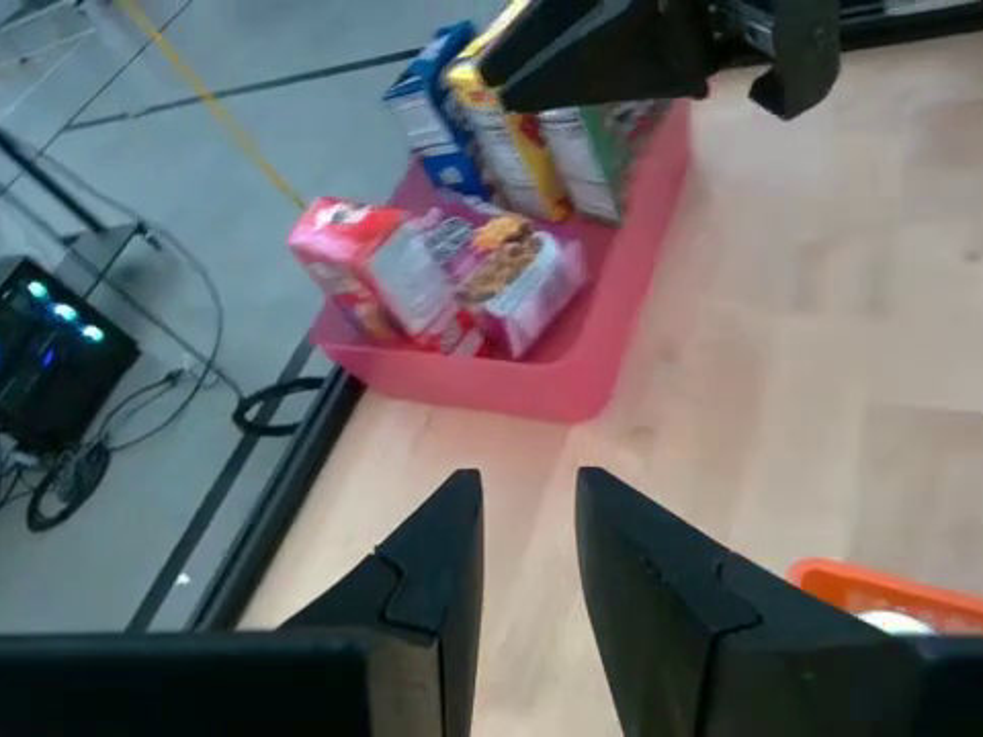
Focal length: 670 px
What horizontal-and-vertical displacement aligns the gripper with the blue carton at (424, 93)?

35 millimetres left, 81 millimetres up

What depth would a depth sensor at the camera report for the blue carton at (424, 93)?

422 millimetres

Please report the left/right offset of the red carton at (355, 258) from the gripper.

66 millimetres left

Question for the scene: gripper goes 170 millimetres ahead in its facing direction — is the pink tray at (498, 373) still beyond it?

yes

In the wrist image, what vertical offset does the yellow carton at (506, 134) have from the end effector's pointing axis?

56 millimetres up

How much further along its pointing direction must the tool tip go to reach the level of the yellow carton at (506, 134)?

346 millimetres

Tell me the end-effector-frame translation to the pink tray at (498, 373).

8 millimetres right, 59 millimetres down, 221 millimetres forward

